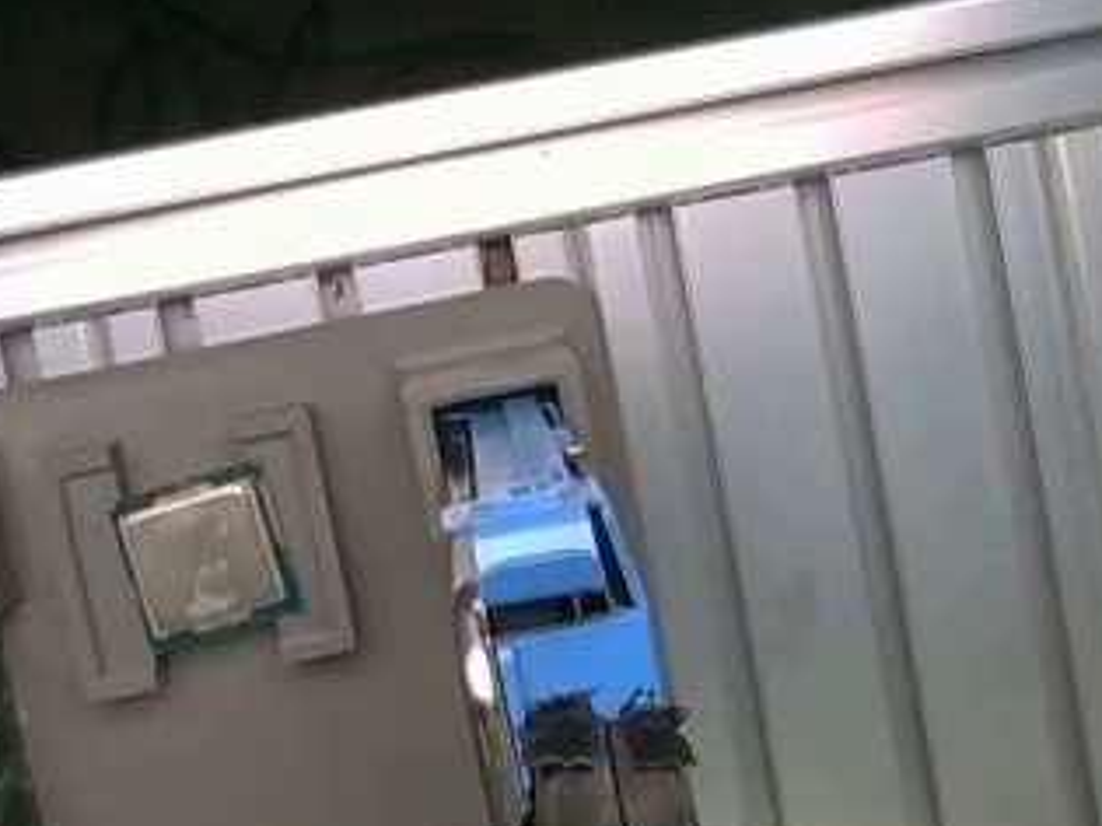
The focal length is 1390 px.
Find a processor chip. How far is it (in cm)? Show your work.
Location: (204, 554)
Edge pixels: (184, 484), (224, 629)
Size in the image = sqrt((224 - 184)**2 + (629 - 484)**2) = 150 px
True size ~ 3.5 cm
Depth = focal length * true size / size in the image = 1390 * 3.5 / 150 = 32.4 cm
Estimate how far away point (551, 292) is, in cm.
33.4
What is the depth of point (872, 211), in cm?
34.1
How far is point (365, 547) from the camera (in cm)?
33.2
